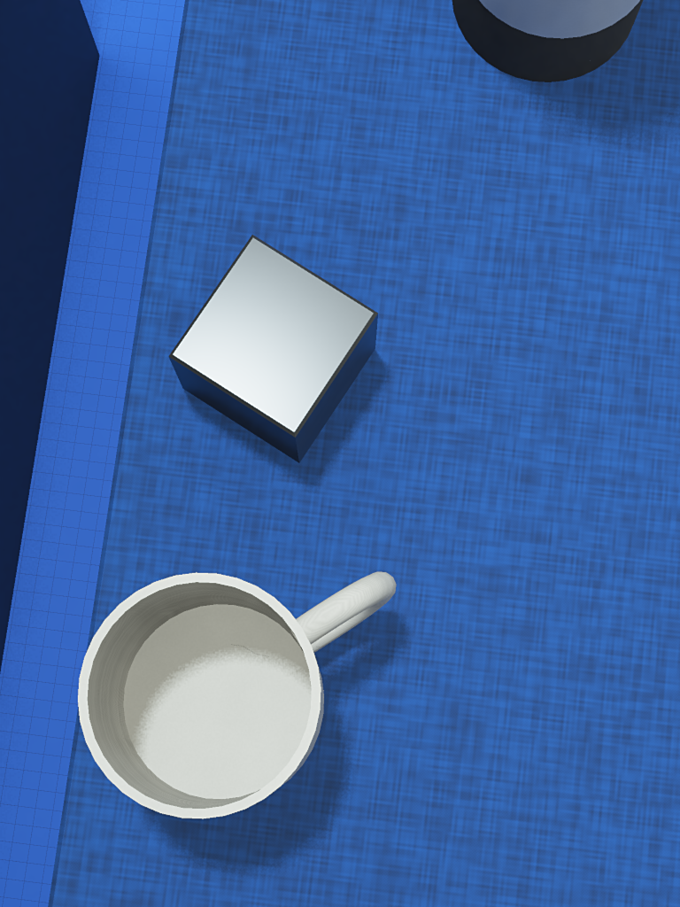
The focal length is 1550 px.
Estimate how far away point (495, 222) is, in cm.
61.4
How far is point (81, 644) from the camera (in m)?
1.522
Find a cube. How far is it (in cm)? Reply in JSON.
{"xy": [275, 348], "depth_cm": 54.9}
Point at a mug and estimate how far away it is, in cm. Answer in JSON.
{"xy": [211, 689], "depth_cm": 57.7}
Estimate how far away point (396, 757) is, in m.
0.576
